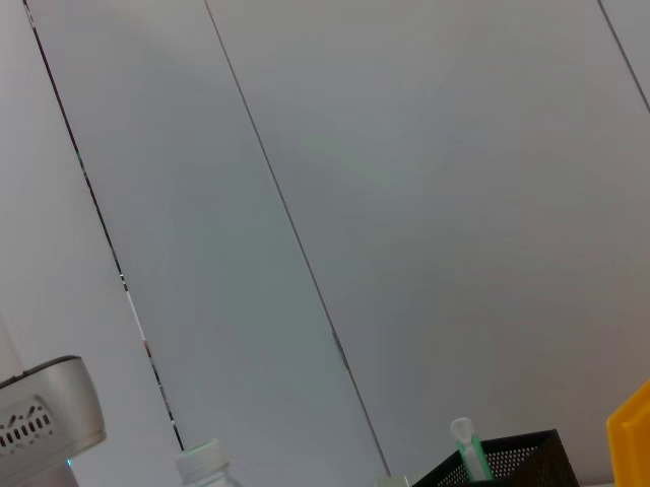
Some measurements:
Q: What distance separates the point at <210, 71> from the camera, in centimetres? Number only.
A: 79.7
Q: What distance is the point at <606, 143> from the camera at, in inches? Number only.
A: 20.1
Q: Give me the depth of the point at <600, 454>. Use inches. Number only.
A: 21.8
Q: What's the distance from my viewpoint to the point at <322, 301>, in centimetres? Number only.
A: 74.1
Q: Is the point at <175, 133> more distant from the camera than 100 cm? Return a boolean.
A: false
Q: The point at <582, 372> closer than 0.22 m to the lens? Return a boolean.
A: false
